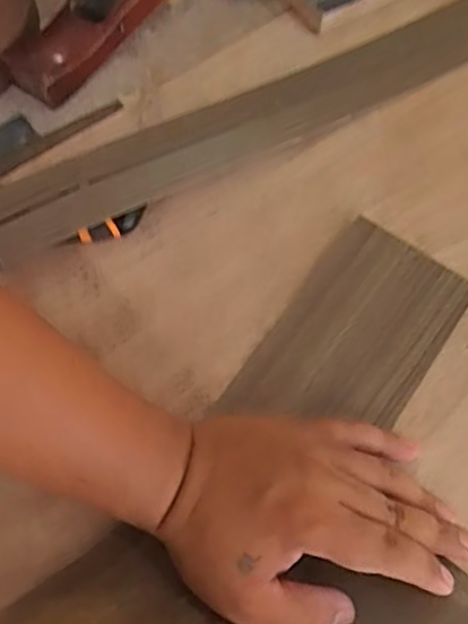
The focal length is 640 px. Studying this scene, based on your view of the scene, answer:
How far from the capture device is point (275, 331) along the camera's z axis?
398mm

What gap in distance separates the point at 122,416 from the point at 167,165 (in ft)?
0.660

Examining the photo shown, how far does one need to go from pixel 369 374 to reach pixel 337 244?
92 millimetres

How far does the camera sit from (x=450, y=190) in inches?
17.22

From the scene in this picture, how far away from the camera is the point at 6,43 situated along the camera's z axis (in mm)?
468

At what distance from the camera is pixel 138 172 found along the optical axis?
1.429 ft

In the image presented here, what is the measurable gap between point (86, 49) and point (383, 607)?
42.6 centimetres

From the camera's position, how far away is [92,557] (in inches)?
13.05

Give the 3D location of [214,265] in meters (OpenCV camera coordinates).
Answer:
(-0.013, -0.031, 0.422)

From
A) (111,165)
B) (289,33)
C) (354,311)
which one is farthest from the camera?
(289,33)

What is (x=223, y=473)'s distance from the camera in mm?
304

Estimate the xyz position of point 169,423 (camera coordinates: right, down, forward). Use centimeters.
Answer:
(-3.3, 5.6, 32.6)

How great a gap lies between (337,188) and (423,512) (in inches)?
8.81

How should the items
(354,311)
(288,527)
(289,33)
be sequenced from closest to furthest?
(288,527) → (354,311) → (289,33)

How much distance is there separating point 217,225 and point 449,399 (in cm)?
18.5

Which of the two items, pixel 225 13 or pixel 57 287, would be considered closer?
pixel 57 287

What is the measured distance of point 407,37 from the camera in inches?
19.71

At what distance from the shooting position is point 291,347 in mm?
390

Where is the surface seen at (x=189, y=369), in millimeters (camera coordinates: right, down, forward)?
(-28, 35, 397)

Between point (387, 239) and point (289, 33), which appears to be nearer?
point (387, 239)

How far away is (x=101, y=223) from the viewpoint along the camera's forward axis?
414 millimetres

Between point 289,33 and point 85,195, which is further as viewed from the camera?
point 289,33

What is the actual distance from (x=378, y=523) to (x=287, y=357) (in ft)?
0.387
